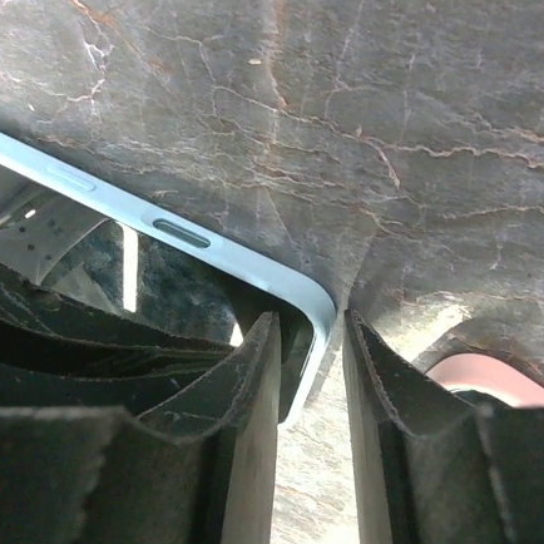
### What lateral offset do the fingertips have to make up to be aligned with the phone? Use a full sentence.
The left/right displacement of the phone relative to the tool tip is 0.081 m left.

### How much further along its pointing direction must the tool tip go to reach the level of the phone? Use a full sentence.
Depth-wise, along the approach, the phone lies in front of the fingers by 0.035 m.

